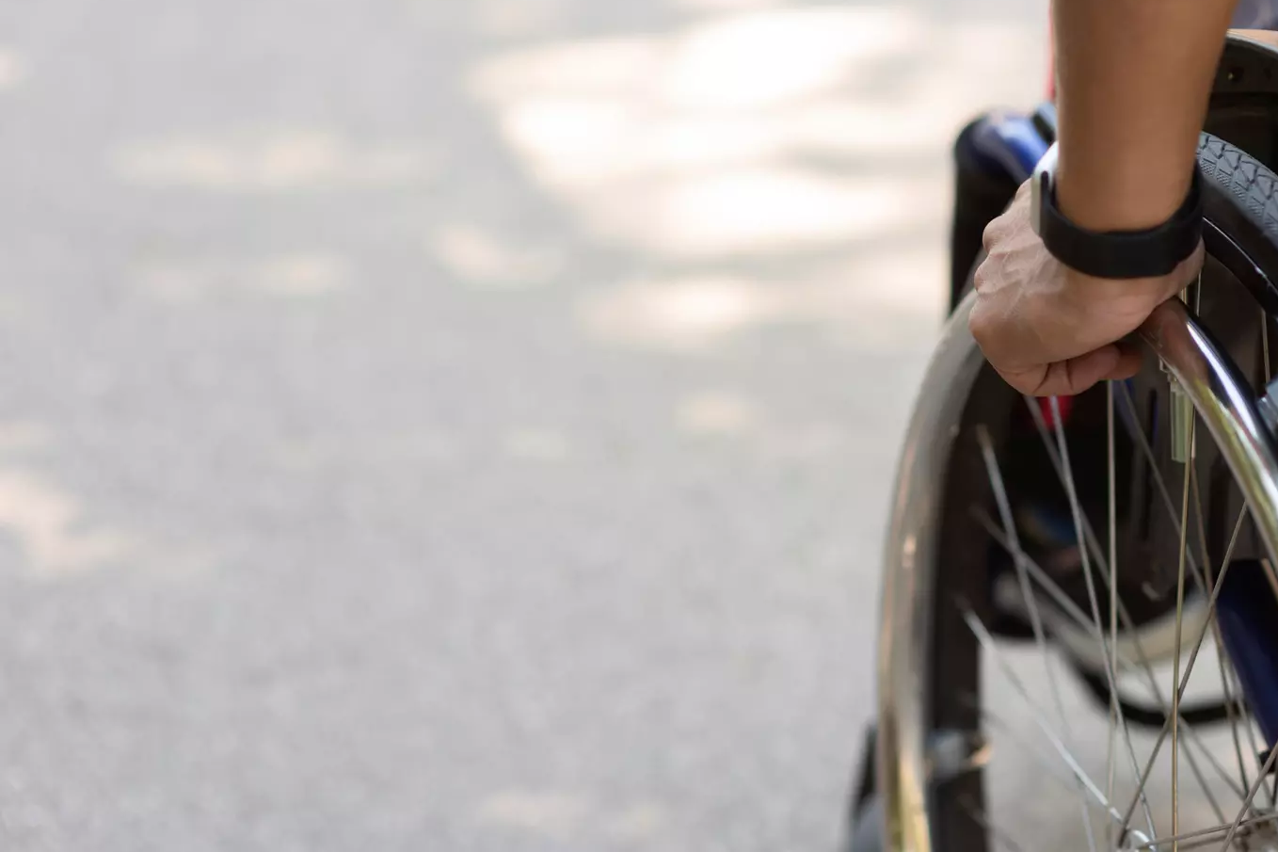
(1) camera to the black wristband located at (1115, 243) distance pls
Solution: 105.2 centimetres
